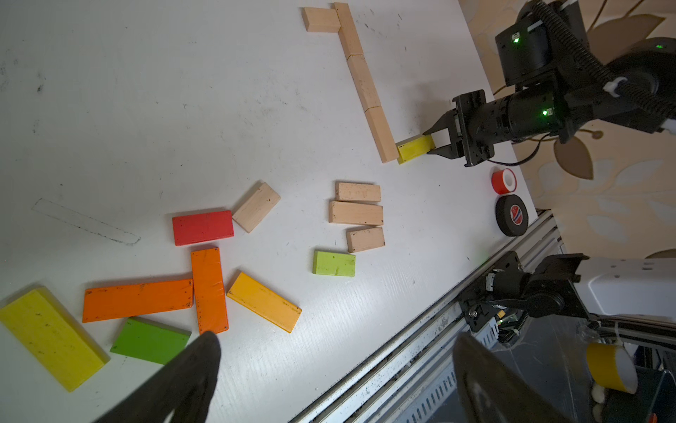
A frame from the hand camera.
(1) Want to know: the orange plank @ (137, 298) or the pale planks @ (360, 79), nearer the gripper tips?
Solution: orange plank
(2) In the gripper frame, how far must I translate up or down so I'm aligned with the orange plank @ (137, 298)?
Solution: down: 9.2 cm
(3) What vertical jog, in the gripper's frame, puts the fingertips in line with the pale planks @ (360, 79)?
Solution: up: 9.4 cm
